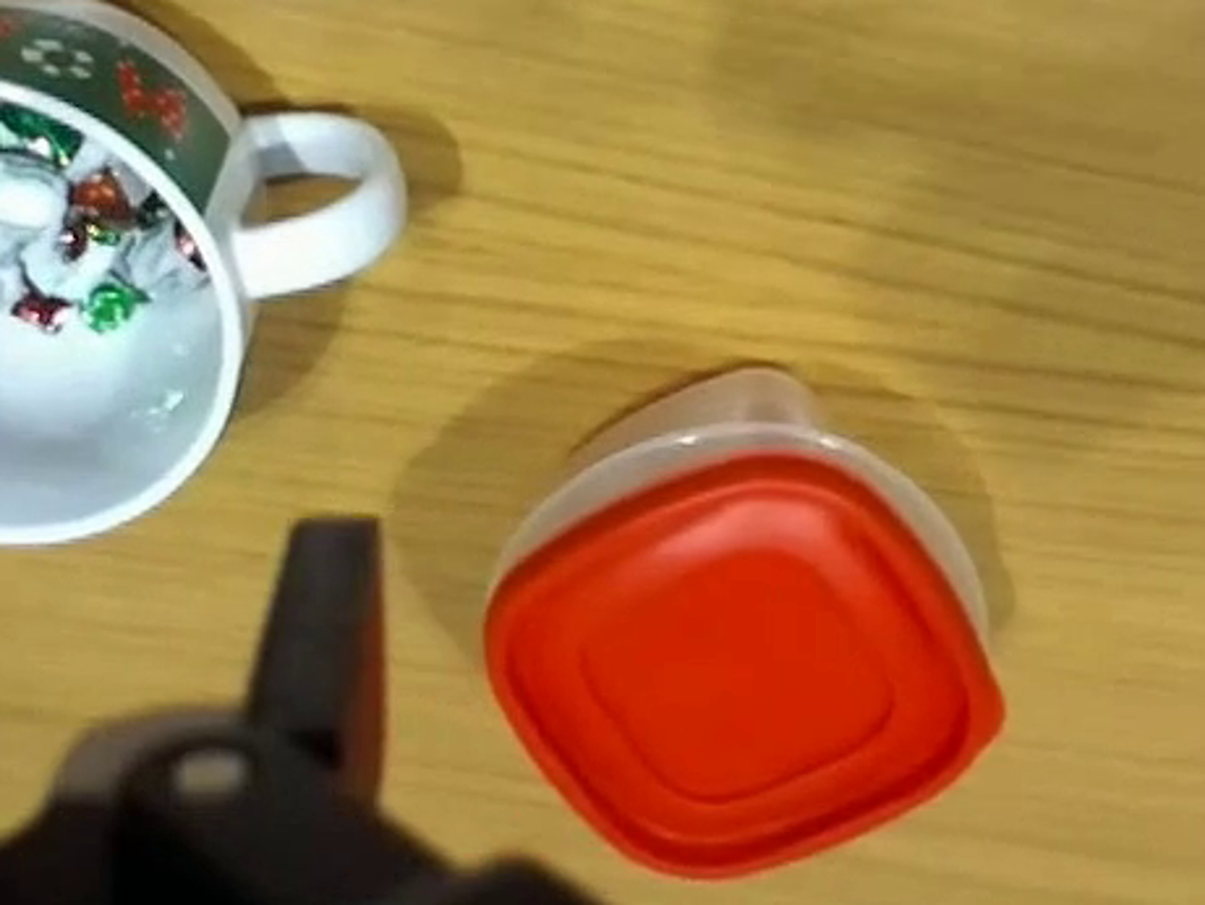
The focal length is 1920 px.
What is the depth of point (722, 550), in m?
0.46
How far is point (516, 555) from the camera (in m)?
0.48
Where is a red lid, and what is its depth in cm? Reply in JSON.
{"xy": [743, 663], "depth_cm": 47.6}
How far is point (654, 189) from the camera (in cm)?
50.0
